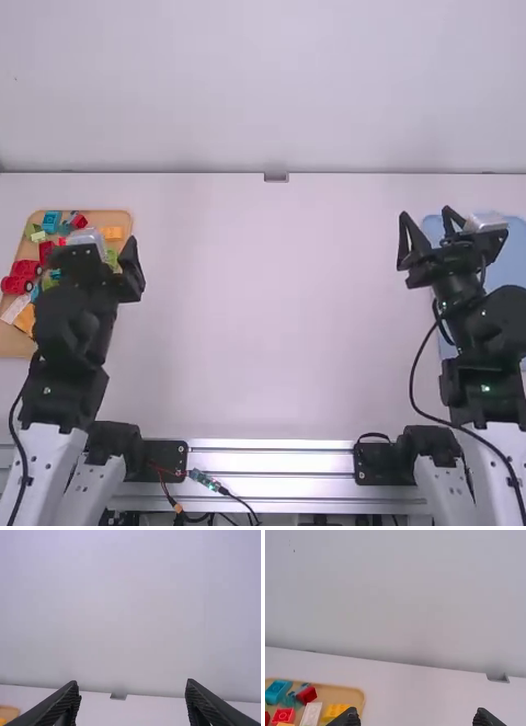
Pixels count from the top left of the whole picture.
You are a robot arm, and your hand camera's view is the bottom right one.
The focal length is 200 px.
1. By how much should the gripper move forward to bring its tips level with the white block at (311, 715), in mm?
235 mm
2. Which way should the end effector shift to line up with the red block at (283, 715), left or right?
left
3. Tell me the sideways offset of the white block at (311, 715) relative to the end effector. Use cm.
21.8 cm to the left
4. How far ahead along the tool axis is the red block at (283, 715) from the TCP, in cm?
22.6 cm
